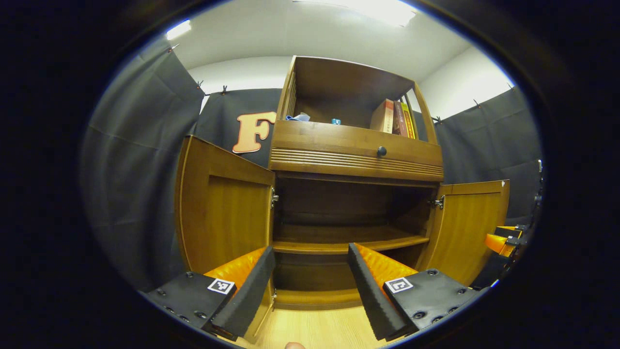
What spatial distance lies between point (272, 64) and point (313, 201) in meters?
1.739

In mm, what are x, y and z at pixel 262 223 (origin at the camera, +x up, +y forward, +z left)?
(-122, 329, 107)

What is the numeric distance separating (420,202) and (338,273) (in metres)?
0.567

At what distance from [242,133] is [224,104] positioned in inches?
14.82

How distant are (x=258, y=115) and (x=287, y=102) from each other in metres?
0.524

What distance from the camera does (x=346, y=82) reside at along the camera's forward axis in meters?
0.656

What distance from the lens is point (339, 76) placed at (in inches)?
24.25

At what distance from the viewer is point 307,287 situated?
52.3cm

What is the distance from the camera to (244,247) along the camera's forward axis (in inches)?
8.81

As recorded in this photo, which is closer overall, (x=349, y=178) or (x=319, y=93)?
(x=349, y=178)

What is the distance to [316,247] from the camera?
418 mm

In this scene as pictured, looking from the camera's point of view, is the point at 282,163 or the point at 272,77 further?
the point at 272,77

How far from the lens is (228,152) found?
6.75 inches

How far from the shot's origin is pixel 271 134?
92.0 cm

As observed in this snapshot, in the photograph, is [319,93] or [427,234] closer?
[427,234]

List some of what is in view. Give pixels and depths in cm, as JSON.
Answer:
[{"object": "wooden shoe cabinet", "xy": [356, 153], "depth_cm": 39.3}, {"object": "dark knob", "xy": [382, 151], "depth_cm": 38.2}, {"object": "inner shelf", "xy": [339, 242], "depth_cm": 46.8}]

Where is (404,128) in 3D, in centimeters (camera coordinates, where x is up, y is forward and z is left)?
(24.3, 56.6, -42.4)

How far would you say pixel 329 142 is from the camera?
394 mm
